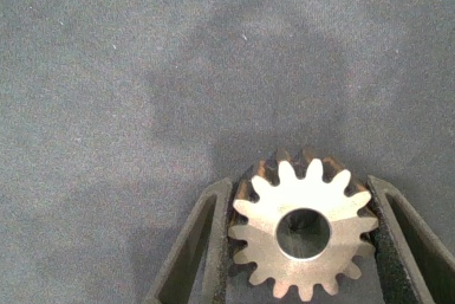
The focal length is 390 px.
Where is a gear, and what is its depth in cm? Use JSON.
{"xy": [305, 227], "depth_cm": 12.2}
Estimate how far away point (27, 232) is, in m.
0.133
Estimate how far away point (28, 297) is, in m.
0.140
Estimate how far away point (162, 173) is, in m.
0.125
